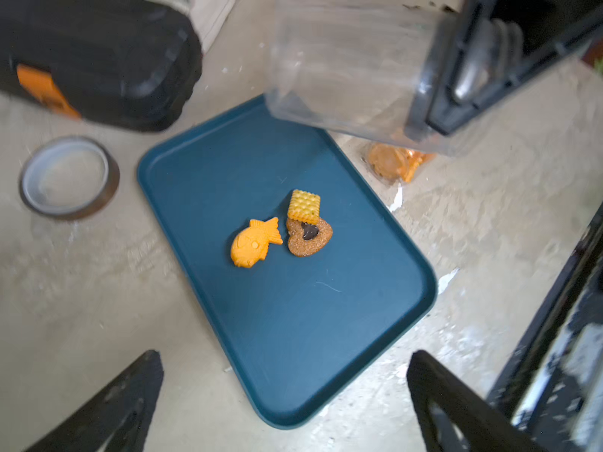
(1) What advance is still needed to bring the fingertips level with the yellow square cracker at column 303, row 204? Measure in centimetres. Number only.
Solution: 19.0
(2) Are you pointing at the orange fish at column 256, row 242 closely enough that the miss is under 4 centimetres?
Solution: No
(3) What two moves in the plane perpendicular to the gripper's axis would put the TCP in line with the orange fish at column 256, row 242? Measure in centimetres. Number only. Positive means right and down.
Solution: [-2.9, 4.6]
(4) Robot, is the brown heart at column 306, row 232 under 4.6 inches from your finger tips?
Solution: No
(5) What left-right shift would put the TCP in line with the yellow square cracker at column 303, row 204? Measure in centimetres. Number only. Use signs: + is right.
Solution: 2.0
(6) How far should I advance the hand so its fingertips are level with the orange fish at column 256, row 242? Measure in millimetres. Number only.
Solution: 161
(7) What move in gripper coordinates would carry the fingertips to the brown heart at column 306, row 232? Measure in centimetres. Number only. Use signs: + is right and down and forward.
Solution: [2.2, 4.3, 17.8]
